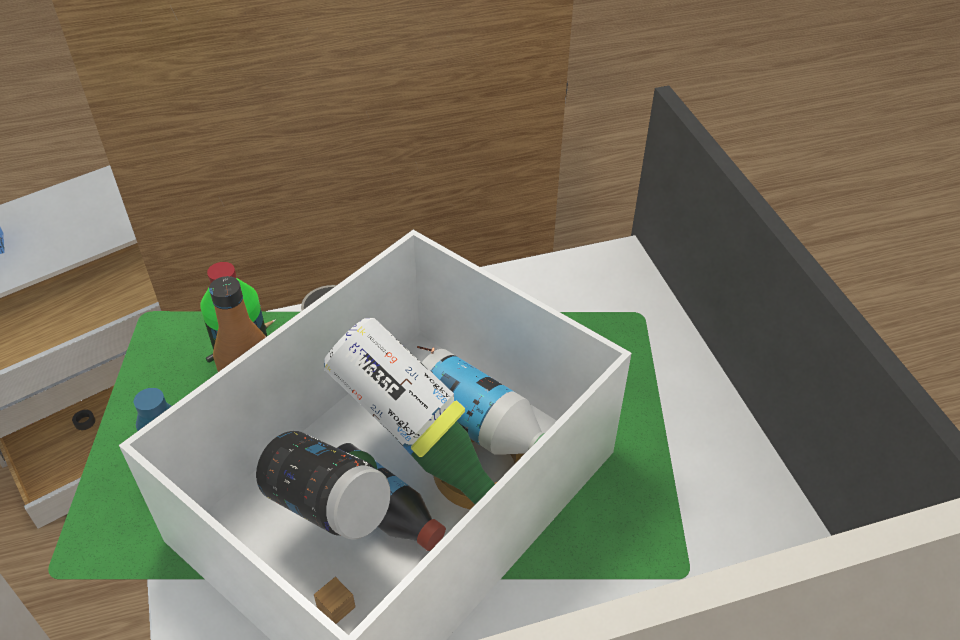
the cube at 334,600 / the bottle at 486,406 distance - 24.9 cm
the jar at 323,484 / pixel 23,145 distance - 271.5 cm
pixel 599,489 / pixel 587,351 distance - 16.4 cm
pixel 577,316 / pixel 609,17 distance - 279.5 cm
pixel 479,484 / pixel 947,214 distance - 241.6 cm
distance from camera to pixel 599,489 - 100.6 cm
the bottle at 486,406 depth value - 96.8 cm
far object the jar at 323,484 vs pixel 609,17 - Pixel 609,17
